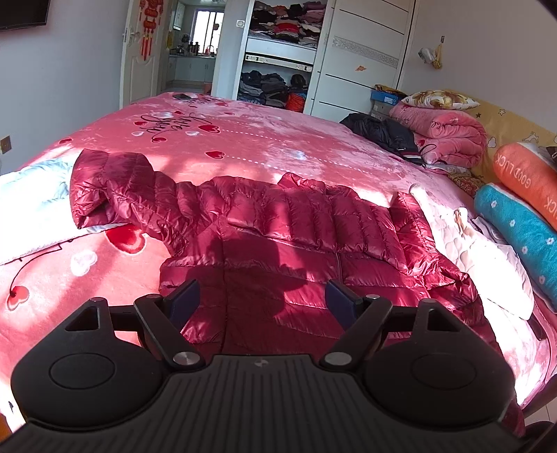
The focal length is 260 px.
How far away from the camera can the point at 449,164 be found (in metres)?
0.941

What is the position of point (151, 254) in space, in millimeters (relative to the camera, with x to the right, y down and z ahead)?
(-122, 37, 259)

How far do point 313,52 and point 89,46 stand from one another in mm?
1912

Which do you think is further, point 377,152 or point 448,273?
point 377,152

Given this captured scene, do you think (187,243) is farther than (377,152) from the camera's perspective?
No

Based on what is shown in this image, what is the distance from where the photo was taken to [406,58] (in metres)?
1.850

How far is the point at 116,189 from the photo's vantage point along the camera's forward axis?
236 mm

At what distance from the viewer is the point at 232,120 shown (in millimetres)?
764

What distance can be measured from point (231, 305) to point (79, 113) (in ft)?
6.926

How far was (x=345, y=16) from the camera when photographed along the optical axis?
5.578 feet

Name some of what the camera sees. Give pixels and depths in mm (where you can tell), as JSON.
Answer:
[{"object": "white quilt", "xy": [31, 195]}, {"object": "bed", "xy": [244, 139], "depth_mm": 603}]

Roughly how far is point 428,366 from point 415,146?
1204 mm

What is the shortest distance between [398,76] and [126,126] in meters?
2.429

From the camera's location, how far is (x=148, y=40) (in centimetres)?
198.5

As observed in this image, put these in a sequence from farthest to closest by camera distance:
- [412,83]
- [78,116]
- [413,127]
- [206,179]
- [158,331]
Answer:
[412,83]
[78,116]
[413,127]
[206,179]
[158,331]

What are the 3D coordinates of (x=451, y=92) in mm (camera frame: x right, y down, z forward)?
(931, -638, 927)

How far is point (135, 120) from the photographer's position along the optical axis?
0.624 meters

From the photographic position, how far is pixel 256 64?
2234 millimetres
